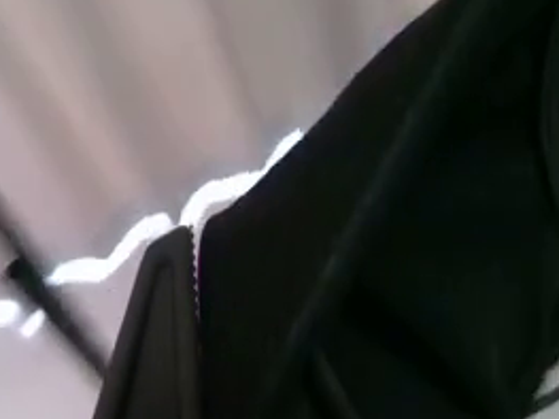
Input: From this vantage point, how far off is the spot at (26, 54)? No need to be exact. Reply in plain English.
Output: In this image, the depth of the spot at (26, 54) is roughly 1.0 m.
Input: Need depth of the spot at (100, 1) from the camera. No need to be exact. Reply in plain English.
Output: In this image, the depth of the spot at (100, 1) is roughly 1.1 m.
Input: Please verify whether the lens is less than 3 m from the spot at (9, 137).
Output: yes
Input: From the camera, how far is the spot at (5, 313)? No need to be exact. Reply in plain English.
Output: The scene depth at the spot at (5, 313) is 1.3 m.
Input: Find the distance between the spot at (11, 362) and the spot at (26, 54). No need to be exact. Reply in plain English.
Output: From the spot at (11, 362) to the spot at (26, 54) it is 0.7 m.
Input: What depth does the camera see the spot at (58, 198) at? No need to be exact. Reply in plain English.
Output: The picture puts the spot at (58, 198) at a depth of 1.2 m.
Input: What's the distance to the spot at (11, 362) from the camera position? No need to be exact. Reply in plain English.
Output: Relative to the camera, the spot at (11, 362) sits at a depth of 1.4 m.
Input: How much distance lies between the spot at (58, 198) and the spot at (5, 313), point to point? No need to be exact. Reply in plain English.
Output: The spot at (58, 198) and the spot at (5, 313) sit about 0.3 m from each other.
